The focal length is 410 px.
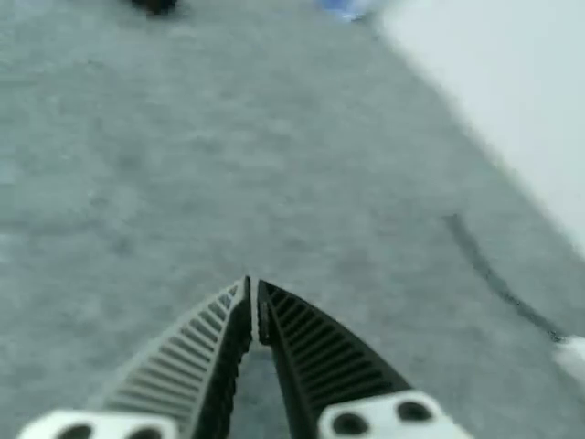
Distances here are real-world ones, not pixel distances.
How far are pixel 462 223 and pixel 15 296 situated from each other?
0.728ft

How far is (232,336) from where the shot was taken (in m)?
0.101

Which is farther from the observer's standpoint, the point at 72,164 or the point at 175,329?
the point at 72,164

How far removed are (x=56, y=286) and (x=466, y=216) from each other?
0.216 meters

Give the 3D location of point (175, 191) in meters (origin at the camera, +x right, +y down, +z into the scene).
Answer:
(-0.043, -0.009, 0.161)

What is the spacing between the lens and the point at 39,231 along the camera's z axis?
134mm

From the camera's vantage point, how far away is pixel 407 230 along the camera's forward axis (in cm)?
22.0

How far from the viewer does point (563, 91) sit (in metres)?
0.343

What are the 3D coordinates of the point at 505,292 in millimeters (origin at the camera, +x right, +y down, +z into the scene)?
(133, 47, 254)

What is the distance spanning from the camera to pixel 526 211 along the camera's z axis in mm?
285

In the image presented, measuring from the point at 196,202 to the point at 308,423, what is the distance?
10.7 centimetres

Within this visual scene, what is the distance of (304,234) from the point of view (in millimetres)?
186

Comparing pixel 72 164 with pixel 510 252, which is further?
pixel 510 252

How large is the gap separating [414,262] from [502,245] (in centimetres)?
8.2

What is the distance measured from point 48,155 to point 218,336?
0.310 feet

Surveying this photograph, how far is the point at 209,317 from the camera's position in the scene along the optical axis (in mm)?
106

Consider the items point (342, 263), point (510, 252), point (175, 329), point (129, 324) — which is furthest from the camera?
point (510, 252)

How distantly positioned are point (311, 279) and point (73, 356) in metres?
0.094

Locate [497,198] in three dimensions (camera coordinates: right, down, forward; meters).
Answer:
(0.136, -0.011, 0.269)

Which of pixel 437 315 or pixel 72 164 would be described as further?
pixel 437 315

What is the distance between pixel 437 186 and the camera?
0.241 metres

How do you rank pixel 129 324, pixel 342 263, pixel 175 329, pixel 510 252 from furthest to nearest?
1. pixel 510 252
2. pixel 342 263
3. pixel 129 324
4. pixel 175 329

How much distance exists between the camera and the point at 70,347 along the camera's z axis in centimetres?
13.1
